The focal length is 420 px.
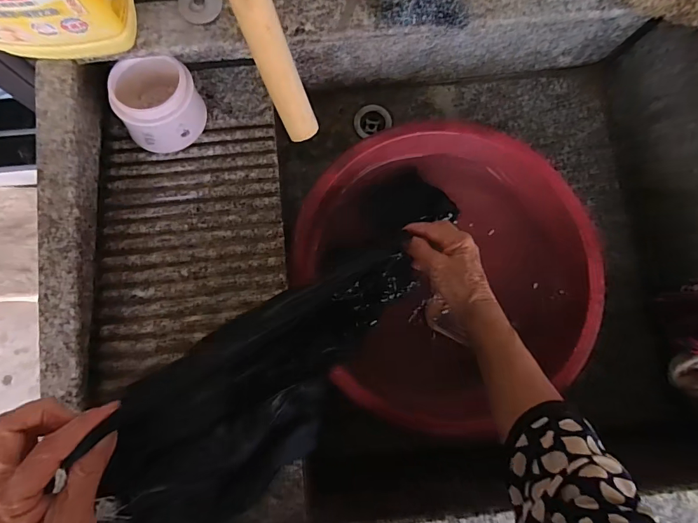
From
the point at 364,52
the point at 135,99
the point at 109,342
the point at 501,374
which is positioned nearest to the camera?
the point at 501,374

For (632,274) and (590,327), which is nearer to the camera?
(590,327)

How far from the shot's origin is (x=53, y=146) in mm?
413

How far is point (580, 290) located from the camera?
54.2cm

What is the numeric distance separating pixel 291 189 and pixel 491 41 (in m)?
0.348

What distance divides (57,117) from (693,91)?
2.451 ft

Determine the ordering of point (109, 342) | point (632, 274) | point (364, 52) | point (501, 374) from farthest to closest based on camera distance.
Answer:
point (632, 274)
point (364, 52)
point (109, 342)
point (501, 374)

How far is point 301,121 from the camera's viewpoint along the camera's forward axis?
0.976 feet

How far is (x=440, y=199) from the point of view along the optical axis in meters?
0.590

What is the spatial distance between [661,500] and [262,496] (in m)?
0.380

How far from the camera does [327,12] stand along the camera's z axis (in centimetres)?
45.9

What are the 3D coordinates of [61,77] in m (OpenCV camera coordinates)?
(-0.309, -0.198, 0.424)

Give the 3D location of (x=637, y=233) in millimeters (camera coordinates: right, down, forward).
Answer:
(432, -45, 679)

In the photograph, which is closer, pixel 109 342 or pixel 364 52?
pixel 109 342

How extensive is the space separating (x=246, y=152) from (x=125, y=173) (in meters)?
0.153

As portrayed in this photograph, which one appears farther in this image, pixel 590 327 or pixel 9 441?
pixel 590 327

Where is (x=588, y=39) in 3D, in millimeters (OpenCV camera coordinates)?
(339, -318, 621)

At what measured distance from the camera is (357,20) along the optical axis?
0.462 meters

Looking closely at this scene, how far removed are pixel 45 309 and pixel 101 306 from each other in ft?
0.227

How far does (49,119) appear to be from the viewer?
41.7 cm

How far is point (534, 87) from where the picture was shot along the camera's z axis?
0.699 metres

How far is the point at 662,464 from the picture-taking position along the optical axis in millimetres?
609
